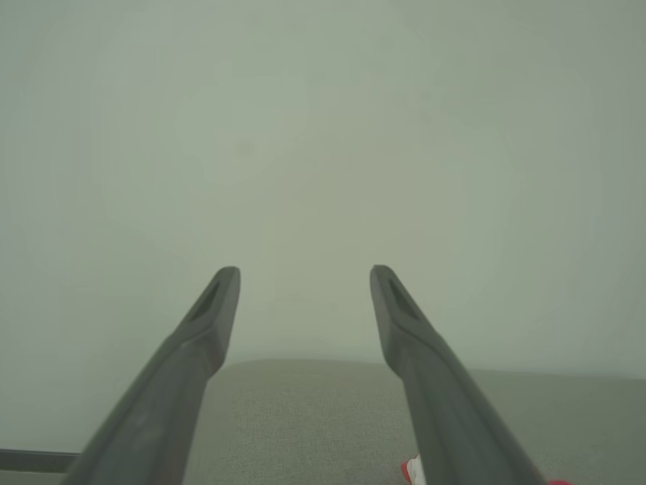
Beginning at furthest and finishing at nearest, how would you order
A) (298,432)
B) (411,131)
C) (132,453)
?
1. (411,131)
2. (298,432)
3. (132,453)

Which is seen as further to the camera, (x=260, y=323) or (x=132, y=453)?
(x=260, y=323)

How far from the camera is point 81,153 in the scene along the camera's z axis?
17.10 inches

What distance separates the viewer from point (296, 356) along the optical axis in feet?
1.890

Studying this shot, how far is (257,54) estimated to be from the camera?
42.5 centimetres

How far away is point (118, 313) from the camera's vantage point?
0.508 m

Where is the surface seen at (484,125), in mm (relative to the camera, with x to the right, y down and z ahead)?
(236, -170, 491)

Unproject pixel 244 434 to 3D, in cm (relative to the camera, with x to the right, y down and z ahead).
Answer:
(-8.7, 21.2, 34.6)

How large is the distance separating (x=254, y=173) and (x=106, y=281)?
28.4 cm

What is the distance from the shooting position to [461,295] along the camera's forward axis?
58.1cm

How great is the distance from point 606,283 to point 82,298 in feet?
3.052

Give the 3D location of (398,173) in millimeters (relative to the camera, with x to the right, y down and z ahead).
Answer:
(111, -103, 499)

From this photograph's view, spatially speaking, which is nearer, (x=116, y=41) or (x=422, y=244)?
(x=116, y=41)

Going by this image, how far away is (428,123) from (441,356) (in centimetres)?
47.1

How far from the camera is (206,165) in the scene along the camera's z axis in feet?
1.515

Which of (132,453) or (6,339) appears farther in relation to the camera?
(6,339)

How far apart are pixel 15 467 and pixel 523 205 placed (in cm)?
102.1

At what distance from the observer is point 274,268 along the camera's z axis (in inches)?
20.58

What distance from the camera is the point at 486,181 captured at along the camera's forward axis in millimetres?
520

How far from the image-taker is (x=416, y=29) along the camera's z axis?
0.438 m

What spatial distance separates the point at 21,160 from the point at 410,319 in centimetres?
56.1

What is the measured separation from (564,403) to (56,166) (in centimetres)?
85.7

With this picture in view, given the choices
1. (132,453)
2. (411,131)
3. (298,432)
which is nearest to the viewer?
(132,453)
